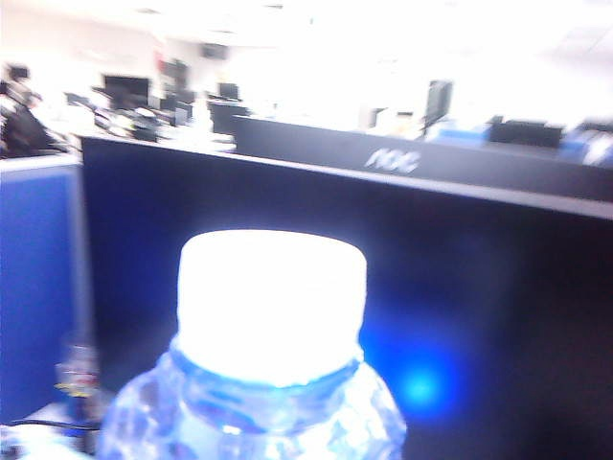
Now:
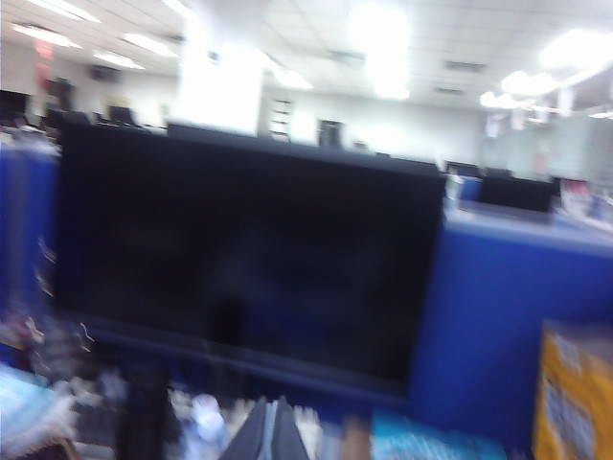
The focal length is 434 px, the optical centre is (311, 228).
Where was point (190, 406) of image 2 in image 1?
out of view
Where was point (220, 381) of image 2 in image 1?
out of view
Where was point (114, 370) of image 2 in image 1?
hidden
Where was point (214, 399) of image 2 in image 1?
out of view
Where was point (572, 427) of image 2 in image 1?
out of view
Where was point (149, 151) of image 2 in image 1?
[193, 186]
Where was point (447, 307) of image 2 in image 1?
out of view
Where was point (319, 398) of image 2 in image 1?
out of view
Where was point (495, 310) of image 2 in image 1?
out of view
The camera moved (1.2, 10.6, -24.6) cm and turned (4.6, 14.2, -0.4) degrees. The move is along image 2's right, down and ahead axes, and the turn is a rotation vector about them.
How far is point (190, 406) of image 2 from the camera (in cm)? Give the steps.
Match in image 1: out of view, so can't triangulate
Depth by eye ≈ 78.3 cm
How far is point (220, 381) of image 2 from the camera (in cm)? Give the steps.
Match in image 1: out of view, so can't triangulate
Depth by eye ≈ 78.6 cm
